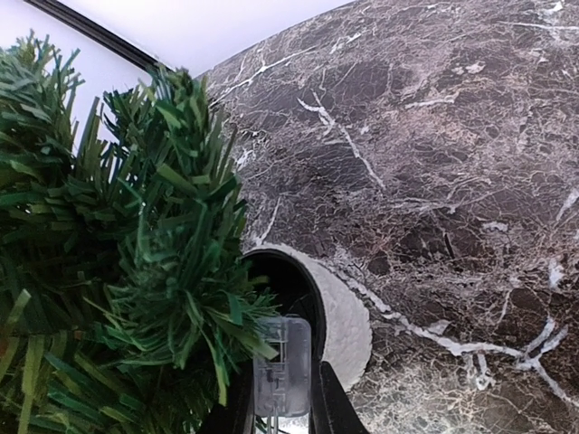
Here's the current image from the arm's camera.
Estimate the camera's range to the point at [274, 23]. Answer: The point at [274, 23] sits about 46.6cm away.
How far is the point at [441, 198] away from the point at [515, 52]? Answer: About 13.9cm apart.
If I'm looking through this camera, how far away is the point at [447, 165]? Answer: Estimated at 18.8cm.
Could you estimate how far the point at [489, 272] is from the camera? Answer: Approximately 14.7cm.
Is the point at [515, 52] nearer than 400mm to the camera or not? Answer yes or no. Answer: yes
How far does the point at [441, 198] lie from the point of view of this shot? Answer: Estimated at 18.4cm.
